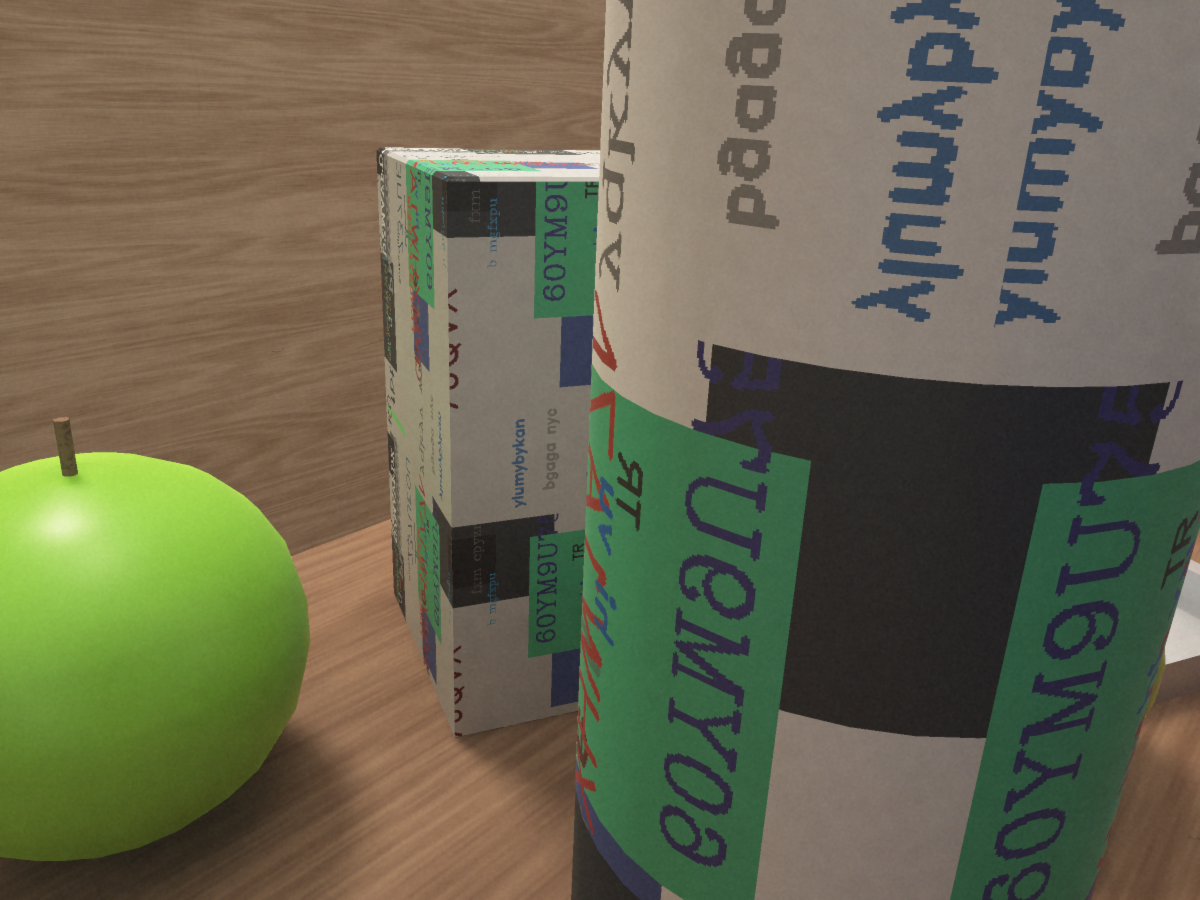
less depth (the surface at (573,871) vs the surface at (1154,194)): The surface at (1154,194)
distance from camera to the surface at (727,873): 11.3cm
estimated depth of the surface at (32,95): 47.9cm
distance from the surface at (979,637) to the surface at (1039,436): 2.1cm
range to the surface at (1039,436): 8.8cm
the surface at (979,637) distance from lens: 9.5cm
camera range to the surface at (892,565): 9.4cm
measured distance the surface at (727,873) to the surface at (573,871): 4.4cm
